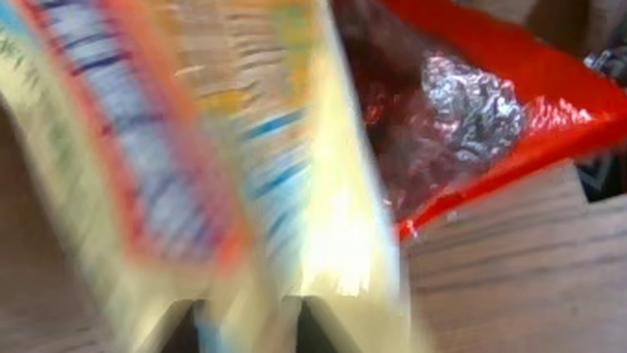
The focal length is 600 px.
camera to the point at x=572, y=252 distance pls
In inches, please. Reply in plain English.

The point at x=572, y=252 sits 9.2 in from the camera.

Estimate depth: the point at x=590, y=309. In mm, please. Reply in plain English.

In this image, the depth of the point at x=590, y=309 is roughly 247 mm.

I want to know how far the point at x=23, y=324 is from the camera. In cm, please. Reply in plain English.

The camera sees the point at x=23, y=324 at a depth of 24.4 cm.

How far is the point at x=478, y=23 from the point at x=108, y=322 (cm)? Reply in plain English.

distance from the point at x=478, y=23 to the point at x=108, y=322 is roughly 18.4 cm

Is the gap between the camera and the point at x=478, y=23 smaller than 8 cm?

no

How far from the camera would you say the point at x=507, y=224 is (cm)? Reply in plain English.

From the viewpoint of this photo, the point at x=507, y=224 is 22.9 cm away.

